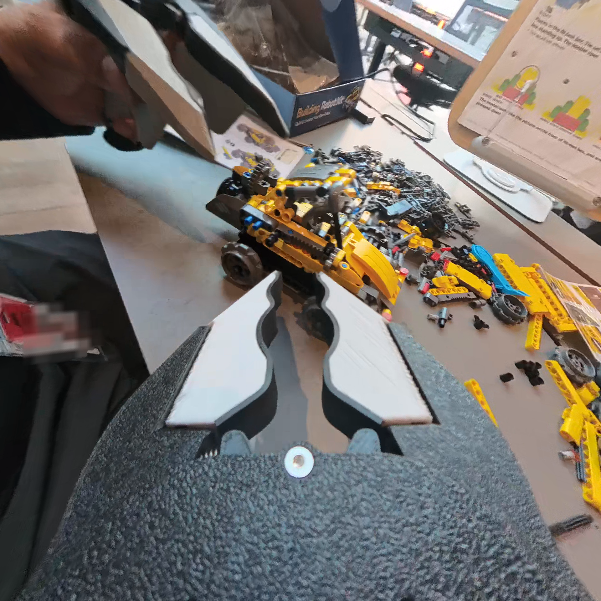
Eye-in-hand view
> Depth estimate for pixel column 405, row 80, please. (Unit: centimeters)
202.0 centimeters
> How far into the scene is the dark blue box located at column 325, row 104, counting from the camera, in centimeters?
41.4 centimeters
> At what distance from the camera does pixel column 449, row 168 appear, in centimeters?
51.0 centimeters
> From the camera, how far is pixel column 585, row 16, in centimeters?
34.7 centimeters
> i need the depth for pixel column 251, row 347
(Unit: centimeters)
8.5 centimeters
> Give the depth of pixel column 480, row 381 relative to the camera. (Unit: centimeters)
23.0 centimeters
